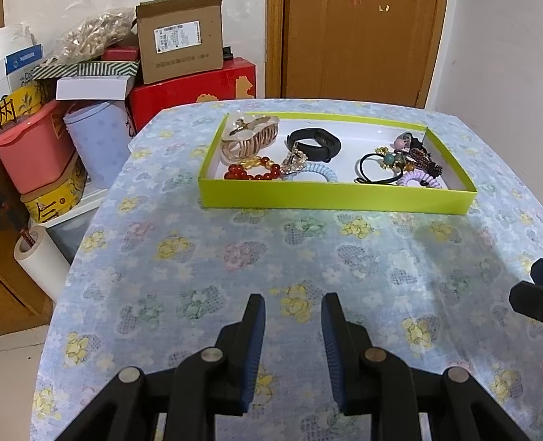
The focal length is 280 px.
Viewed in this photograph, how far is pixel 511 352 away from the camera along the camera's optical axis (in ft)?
0.448

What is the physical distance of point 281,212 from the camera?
25.3 centimetres

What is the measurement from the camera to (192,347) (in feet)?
0.532

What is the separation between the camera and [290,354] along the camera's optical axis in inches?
6.26

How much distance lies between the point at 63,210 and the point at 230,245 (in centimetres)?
72.5

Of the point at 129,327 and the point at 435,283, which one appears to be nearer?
the point at 129,327

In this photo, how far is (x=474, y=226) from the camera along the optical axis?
0.777 feet

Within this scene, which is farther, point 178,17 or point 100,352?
point 178,17

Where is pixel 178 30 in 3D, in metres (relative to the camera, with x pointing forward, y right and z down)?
(0.613, -0.270, -0.533)

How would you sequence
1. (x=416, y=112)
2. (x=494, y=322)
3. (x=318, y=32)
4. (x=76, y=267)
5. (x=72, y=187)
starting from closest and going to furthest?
(x=494, y=322) → (x=76, y=267) → (x=416, y=112) → (x=72, y=187) → (x=318, y=32)

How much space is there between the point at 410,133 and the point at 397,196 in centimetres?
15.7

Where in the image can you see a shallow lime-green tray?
(336, 197)

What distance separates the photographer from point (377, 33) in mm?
914

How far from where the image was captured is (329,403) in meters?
0.135

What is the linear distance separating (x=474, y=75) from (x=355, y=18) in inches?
26.71

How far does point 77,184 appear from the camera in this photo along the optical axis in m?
0.693

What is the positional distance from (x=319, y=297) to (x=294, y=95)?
100.0cm

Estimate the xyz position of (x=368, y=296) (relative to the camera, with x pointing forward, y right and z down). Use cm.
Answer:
(18.7, 7.0, 5.5)

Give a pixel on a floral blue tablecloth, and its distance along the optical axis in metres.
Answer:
(251,254), 0.218 metres
